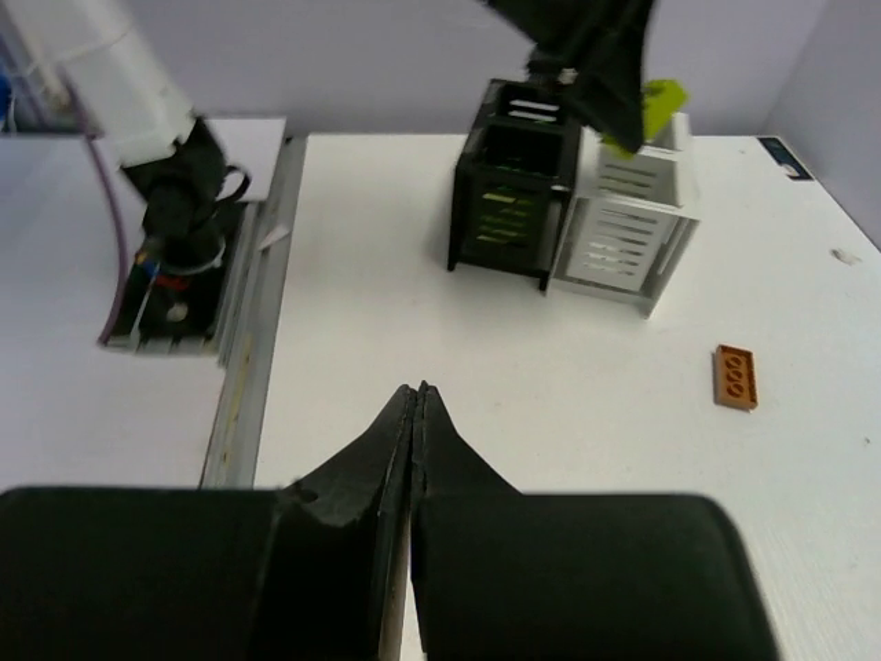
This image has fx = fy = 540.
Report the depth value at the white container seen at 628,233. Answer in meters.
0.495
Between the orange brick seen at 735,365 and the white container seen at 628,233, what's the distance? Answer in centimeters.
16.4
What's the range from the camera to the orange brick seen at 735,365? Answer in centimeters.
50.9
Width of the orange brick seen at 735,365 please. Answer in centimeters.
3.8
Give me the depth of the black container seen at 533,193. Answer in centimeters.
49.7
